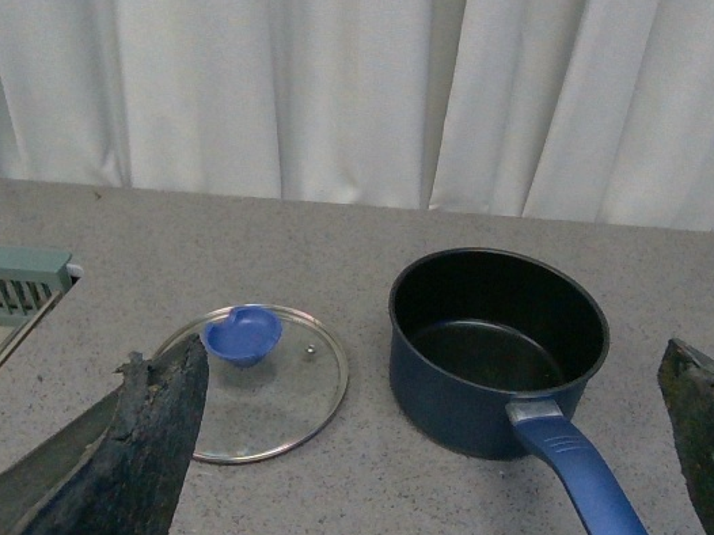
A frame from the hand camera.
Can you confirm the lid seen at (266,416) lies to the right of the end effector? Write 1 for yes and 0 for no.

0

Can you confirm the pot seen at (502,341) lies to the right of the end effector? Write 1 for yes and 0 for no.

1

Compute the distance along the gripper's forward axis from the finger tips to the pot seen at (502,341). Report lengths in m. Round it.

0.32m

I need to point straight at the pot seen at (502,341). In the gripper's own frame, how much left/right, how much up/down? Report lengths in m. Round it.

0.11m to the right, 0.25m down

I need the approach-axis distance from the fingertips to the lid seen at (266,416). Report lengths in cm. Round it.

23cm

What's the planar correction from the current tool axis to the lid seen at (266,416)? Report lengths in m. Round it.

0.10m to the left, 0.25m down

